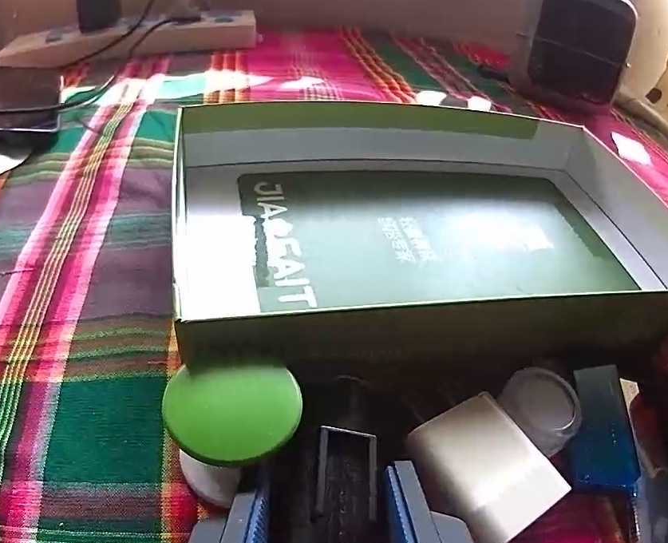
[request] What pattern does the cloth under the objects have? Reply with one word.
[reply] Plaid
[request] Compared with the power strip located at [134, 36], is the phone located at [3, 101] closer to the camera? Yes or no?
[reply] Yes
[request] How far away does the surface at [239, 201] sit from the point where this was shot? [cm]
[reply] 22.2 cm
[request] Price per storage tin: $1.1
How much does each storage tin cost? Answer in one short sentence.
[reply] Each storage tin costs $1.1.
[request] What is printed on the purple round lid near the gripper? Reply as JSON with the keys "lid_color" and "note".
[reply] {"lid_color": "green", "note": "The round lid is green, not purple, and no print can be seen on it."}
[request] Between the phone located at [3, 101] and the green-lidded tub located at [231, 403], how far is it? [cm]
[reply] 29.3 cm
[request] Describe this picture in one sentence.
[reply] A gripper reaches toward a few small items, including a round one with a bright top, in front of an open shallow box on a colourful cloth, with a power strip and cables behind.
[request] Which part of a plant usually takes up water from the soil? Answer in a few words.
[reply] The roots
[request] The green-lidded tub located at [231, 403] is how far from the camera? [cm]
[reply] 11.1 cm
